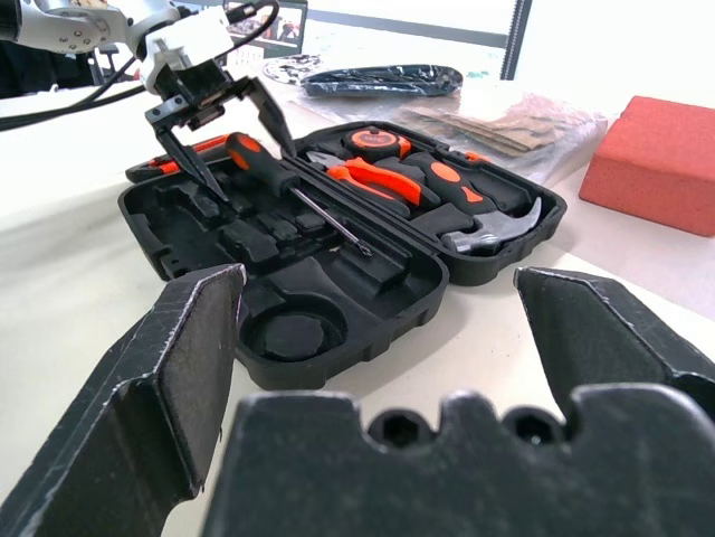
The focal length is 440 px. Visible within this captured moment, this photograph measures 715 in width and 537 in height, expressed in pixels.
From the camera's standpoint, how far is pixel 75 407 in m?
0.057

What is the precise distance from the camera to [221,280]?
0.288 feet

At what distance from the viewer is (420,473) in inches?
1.68

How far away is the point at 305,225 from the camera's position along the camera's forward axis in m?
0.323

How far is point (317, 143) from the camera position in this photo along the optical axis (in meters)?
0.440

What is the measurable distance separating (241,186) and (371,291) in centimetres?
16.6

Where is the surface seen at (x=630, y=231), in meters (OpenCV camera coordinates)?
(0.241, -0.028, 0.378)

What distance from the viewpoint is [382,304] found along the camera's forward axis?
279 mm

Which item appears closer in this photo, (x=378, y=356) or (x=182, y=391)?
(x=182, y=391)

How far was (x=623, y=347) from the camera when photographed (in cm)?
6.5

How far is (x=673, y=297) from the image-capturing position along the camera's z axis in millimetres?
306

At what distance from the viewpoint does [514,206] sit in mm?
359

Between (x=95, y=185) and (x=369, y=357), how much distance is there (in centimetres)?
33.1

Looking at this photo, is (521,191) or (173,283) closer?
(173,283)

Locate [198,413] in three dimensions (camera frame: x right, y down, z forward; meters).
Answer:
(-0.024, 0.023, 0.068)

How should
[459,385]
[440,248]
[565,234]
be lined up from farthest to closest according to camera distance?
[565,234], [440,248], [459,385]

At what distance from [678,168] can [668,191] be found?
20mm

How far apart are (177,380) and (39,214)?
392 mm

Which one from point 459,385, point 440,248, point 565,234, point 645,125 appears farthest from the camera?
point 645,125

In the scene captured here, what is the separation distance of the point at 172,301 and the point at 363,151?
0.372m

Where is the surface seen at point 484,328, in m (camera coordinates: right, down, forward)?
(0.082, 0.040, 0.274)

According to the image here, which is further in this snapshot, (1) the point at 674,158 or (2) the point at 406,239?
(1) the point at 674,158

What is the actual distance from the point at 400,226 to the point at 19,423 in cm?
24.6
